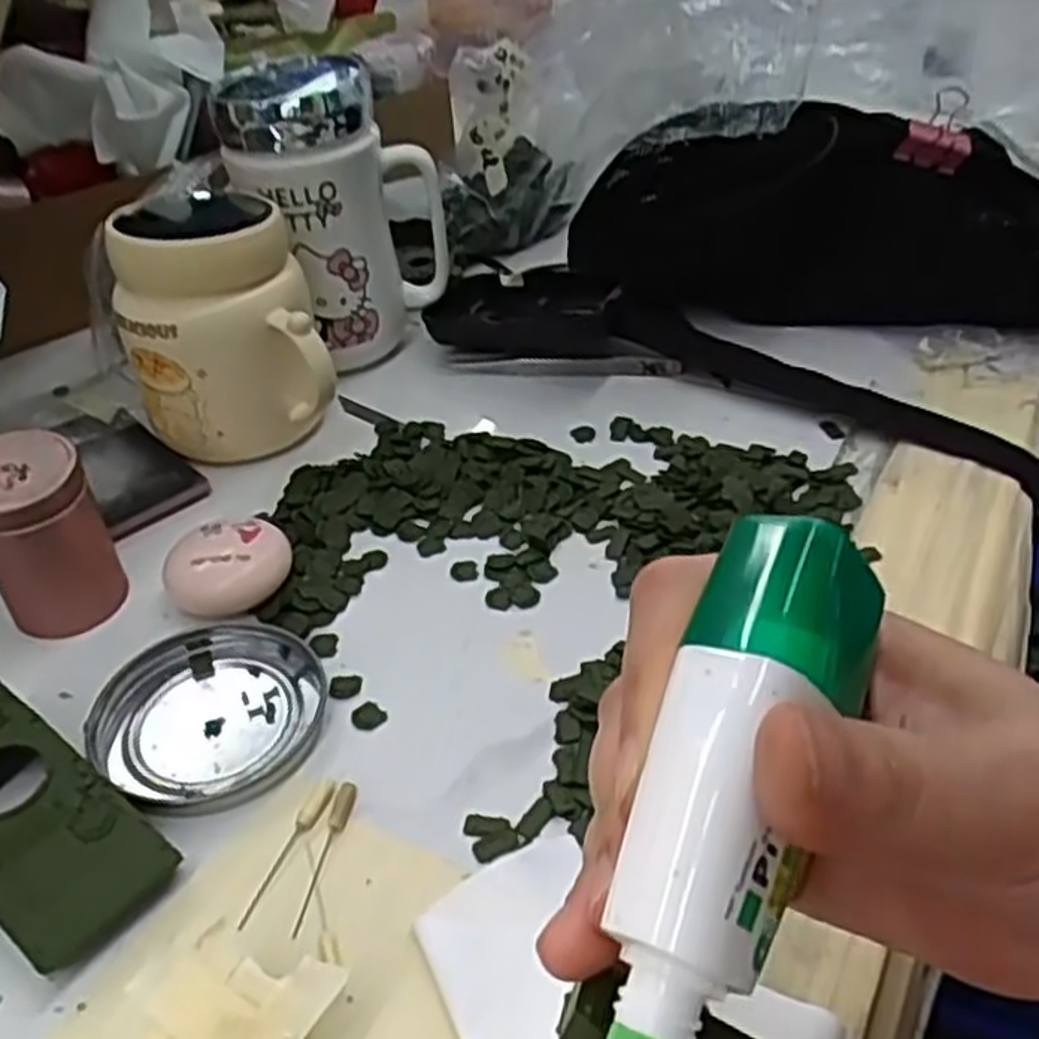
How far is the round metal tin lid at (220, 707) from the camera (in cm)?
35.3
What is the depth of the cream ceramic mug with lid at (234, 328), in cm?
46.3
